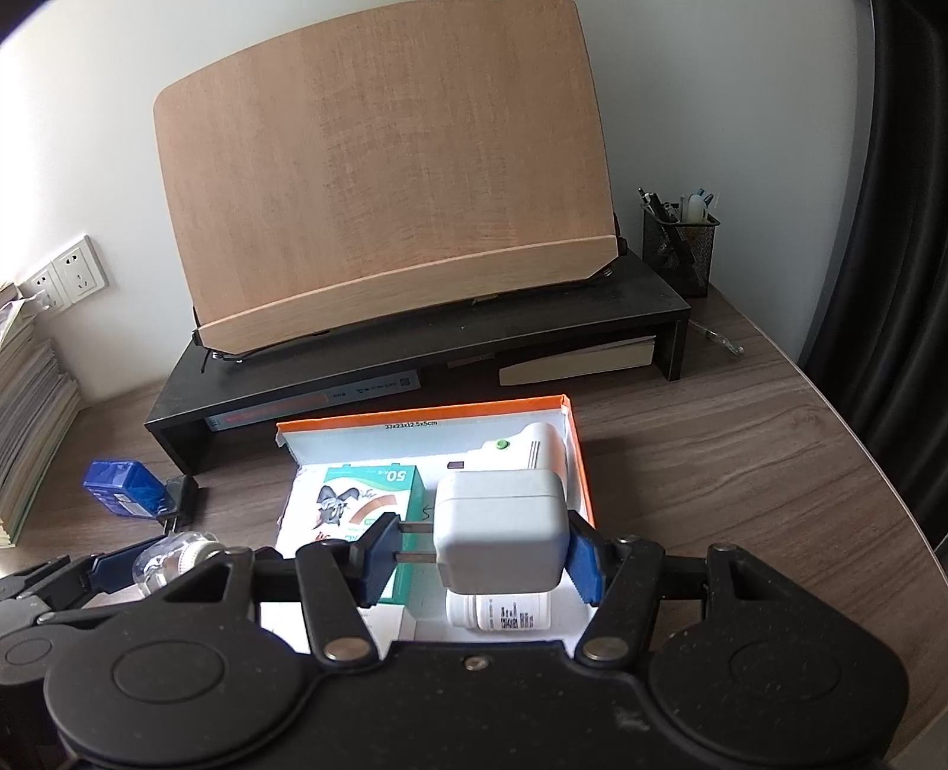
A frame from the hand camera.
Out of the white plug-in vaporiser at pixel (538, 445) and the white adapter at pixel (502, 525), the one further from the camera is the white plug-in vaporiser.
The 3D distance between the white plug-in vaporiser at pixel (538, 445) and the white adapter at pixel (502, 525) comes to 0.161m.
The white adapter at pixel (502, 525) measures 0.036m across.
